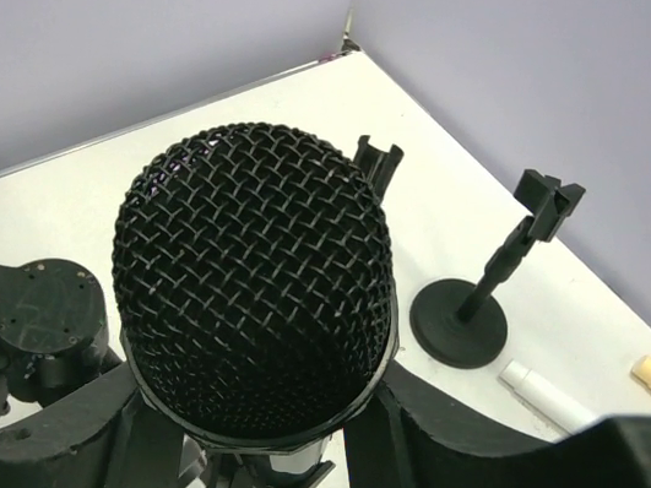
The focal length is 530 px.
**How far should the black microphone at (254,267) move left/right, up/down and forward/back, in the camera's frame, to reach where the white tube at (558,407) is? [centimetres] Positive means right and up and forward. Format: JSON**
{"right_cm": 29.4, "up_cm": -13.9, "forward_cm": 45.7}

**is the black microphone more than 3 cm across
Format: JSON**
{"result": true}

